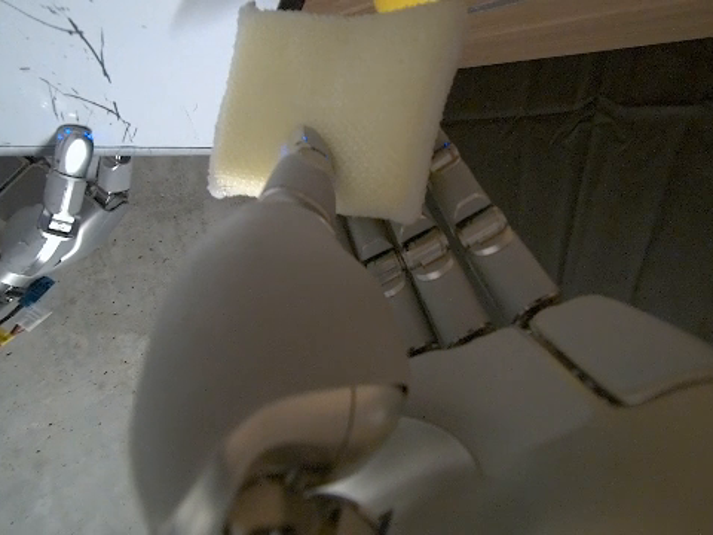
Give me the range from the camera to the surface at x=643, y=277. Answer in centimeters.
48 cm
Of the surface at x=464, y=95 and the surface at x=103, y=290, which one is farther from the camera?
The surface at x=103, y=290
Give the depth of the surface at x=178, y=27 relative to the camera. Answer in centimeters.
21 cm
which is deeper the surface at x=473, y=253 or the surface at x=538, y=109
The surface at x=538, y=109
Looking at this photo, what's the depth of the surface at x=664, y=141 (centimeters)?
43 cm
